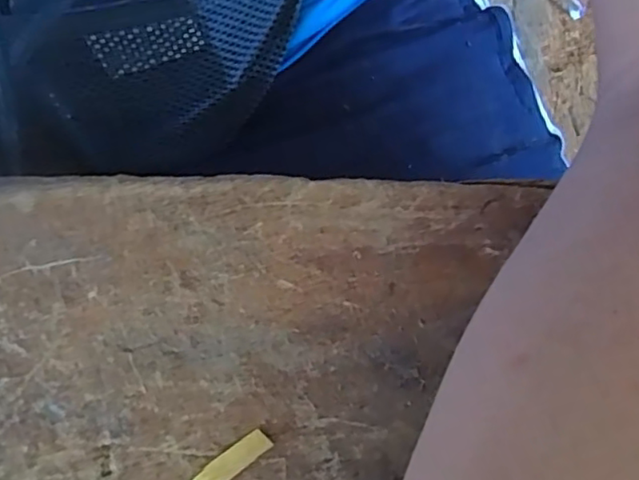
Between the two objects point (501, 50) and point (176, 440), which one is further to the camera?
point (501, 50)

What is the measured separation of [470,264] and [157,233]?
9.5 centimetres

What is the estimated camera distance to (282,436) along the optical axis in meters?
0.172

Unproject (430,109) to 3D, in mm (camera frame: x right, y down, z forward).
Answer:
(64, -75, 350)

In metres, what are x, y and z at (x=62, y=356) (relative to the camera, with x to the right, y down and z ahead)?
(-0.072, 0.033, 0.186)

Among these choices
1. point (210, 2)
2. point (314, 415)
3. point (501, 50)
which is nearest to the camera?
point (314, 415)

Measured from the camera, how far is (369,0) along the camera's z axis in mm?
358

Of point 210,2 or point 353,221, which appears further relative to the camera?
point 210,2

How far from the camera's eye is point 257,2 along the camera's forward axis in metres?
0.331

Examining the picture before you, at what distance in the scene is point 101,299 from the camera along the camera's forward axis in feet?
0.624

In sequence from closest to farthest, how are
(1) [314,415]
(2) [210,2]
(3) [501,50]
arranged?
(1) [314,415] → (2) [210,2] → (3) [501,50]

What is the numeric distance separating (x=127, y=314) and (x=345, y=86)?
0.689 ft

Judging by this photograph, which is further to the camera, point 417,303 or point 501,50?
point 501,50

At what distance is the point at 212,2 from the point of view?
309 mm

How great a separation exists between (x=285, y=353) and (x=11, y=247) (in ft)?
0.289

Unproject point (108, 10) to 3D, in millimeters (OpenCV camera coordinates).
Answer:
(-95, -105, 302)

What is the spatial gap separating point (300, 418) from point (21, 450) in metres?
0.075

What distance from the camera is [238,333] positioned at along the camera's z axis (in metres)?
0.183

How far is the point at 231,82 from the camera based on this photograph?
347 millimetres

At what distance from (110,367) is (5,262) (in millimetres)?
46

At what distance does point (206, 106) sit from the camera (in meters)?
0.353

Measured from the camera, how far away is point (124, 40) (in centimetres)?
31.1
